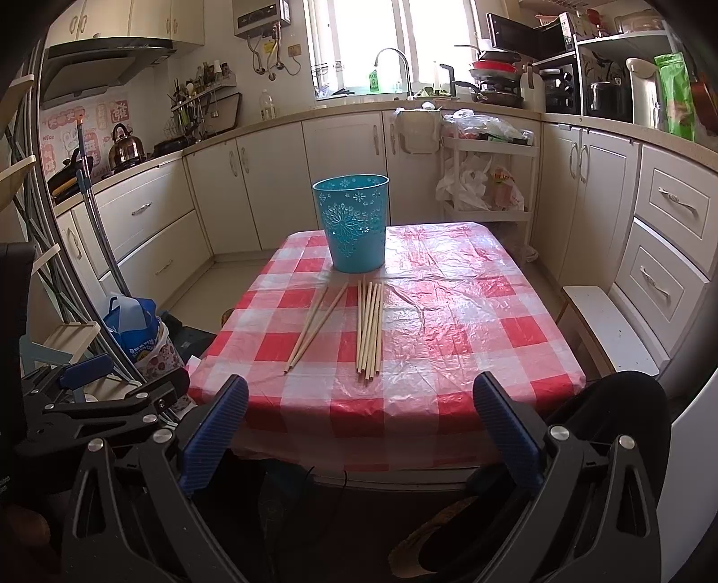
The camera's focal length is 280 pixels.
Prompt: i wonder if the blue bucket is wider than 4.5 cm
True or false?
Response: True.

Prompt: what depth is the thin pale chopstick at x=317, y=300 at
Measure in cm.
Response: 43.8 cm.

